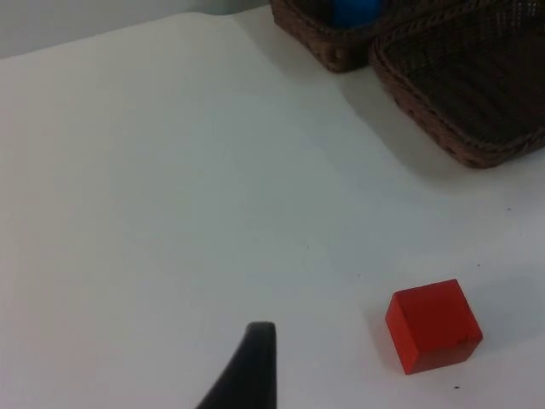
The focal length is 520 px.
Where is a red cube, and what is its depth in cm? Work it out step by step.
Pixel: (433, 325)
Endpoints: (391, 336), (474, 315)
Size in pixels = √((474 − 391)² + (336 − 315)²) = 86 px
Actual size ≈ 6.7 cm
Distance from the camera = focal length × actual size / size in pixels = 520 × 6.7 / 86 = 40.5 cm
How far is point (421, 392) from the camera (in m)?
0.398
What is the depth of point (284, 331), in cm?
42.9
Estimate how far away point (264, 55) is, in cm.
63.1
